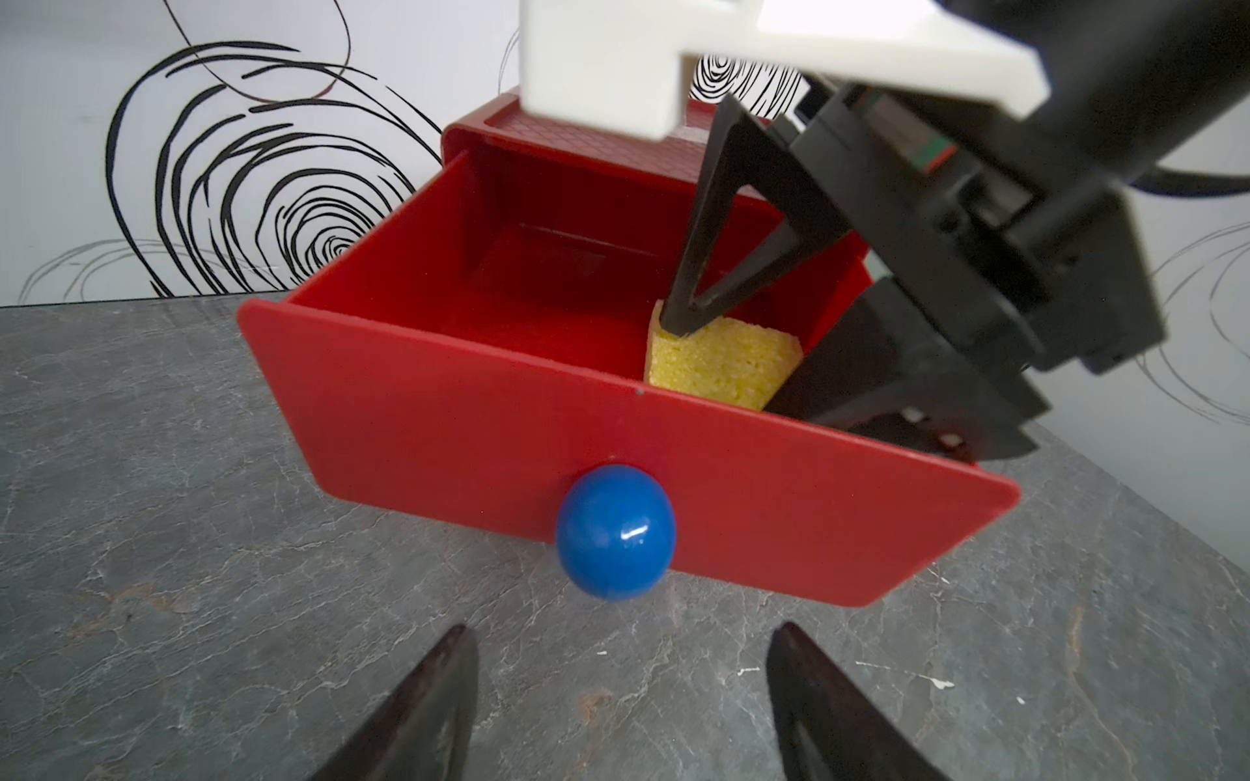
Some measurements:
Sliding the blue knob near <614, 527> over to the yellow sponge near <731, 364> would move it in the image in this vertical direction: up.
Distance to the camera of the yellow sponge near <731, 364>, compared with the blue knob near <614, 527>: farther.
